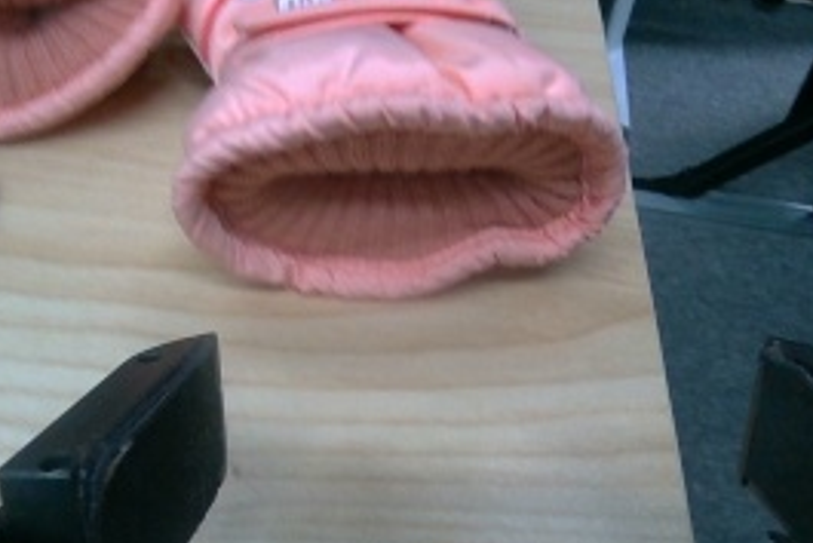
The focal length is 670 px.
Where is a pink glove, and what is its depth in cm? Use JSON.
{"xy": [406, 161], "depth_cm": 14.0}
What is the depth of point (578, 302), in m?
0.170
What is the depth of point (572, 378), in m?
0.154
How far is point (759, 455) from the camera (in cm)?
8.9
